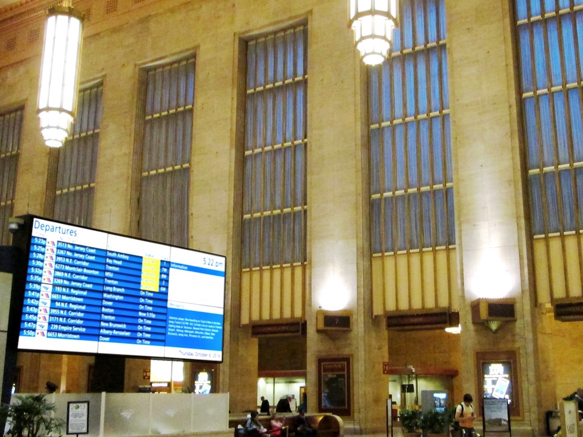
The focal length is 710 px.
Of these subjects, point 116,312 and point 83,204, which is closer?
point 116,312

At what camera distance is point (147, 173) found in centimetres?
2609

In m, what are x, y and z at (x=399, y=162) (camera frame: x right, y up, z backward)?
(3.21, 1.67, -21.03)

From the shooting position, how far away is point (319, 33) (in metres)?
22.8

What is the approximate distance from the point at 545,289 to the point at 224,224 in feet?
33.9

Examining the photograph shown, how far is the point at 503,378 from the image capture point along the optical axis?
18.0m

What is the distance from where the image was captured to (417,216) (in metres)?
20.3

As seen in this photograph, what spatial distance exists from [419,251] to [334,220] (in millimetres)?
2777

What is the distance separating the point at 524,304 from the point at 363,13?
9842 millimetres

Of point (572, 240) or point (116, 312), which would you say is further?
point (572, 240)

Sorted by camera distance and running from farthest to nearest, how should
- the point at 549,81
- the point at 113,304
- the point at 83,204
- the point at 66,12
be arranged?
1. the point at 83,204
2. the point at 549,81
3. the point at 66,12
4. the point at 113,304

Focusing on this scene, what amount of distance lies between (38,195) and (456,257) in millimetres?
16864

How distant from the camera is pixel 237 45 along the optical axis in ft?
80.7

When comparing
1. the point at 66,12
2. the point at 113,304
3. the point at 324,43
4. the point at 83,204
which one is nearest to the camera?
the point at 113,304

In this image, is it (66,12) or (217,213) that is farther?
(217,213)

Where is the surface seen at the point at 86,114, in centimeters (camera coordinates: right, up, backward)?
(-793, 403, -2833)

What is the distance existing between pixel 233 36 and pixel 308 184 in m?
6.25

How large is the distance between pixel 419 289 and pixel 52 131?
411 inches

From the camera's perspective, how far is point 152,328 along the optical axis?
30.1 ft

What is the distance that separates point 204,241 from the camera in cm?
2364

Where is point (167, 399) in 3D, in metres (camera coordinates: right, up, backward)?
(-1.49, -2.18, -8.76)

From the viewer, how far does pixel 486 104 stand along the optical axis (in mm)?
19329

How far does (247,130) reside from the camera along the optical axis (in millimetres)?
24405
